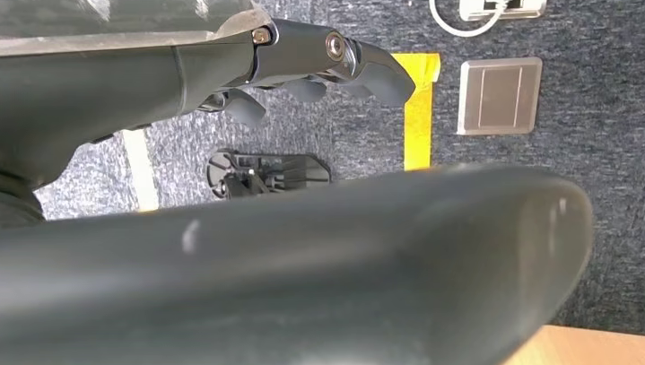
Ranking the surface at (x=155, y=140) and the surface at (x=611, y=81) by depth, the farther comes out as the surface at (x=155, y=140).
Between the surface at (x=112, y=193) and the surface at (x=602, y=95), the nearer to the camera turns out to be the surface at (x=602, y=95).
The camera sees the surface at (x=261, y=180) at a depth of 27.0 inches.
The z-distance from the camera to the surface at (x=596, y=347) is 27.3 inches.
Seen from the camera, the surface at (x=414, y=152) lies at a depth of 26.2 inches.
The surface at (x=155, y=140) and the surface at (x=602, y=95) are 29.8 inches apart.
